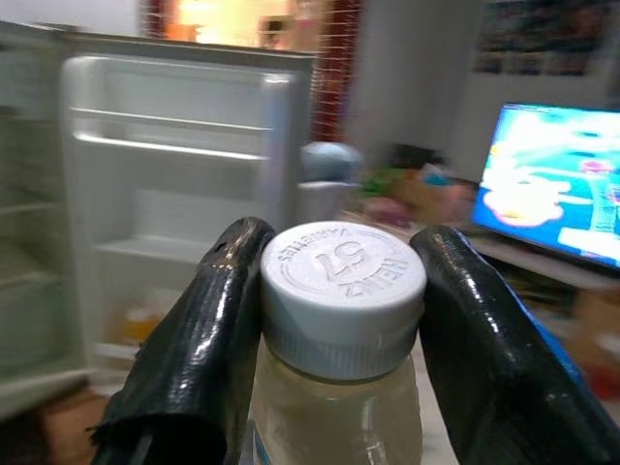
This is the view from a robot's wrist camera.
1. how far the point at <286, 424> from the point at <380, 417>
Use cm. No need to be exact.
2 cm.
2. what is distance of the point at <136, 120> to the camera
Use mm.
661 mm.
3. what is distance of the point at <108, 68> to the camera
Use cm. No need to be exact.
69 cm.
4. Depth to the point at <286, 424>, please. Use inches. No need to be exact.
4 in.
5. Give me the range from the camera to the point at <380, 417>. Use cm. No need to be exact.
9 cm.
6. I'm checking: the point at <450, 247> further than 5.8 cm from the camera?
Yes.
